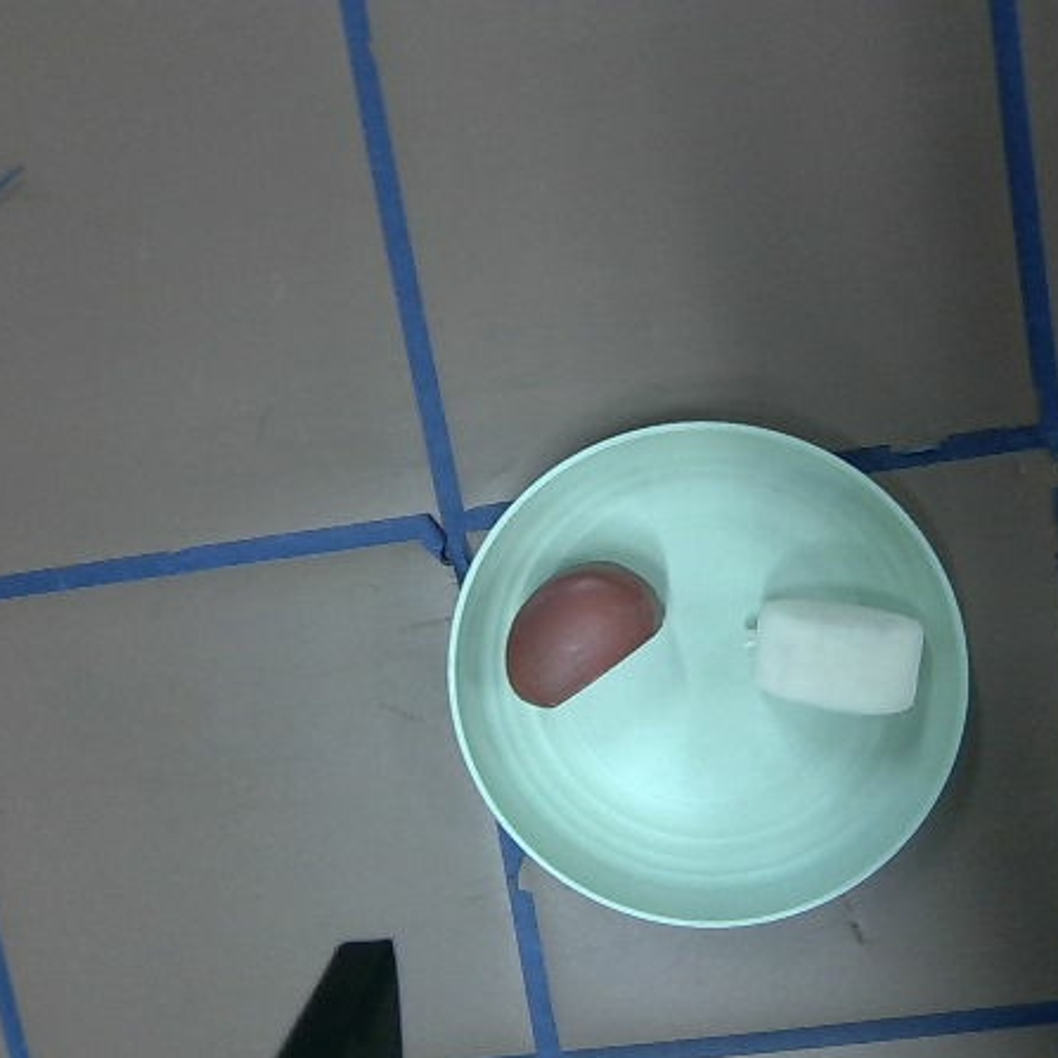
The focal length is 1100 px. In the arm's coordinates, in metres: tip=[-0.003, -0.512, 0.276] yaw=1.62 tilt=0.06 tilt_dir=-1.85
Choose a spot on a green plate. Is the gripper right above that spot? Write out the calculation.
Green plate: pixel (689, 798)
Where the gripper would land: (718, 647)
Gap right in the image ≈ -0.012 m
Gap up in the image ≈ -0.063 m
Image right, in the arm's axes = (cos(yaw), sin(yaw)) = (cos(1.62), sin(1.62)) = (-0.049, 0.999)
Image up, in the arm's axes = (-sin(yaw), cos(yaw)) = (-0.999, -0.049)
Move = gap right × image right + gap up × image up = -0.012 × (-0.049, 0.999) + (-0.063) × (-0.999, -0.049) = (0.064, -0.009) m
New position = tip + move = (-0.003, -0.512) + (0.064, -0.009) = (0.061, -0.521) m
Length of the move = √(0.064² + (-0.009)²) = 0.065 m
Lined up (within 0.02 m)? 0.065 ≥ 0.02, so no
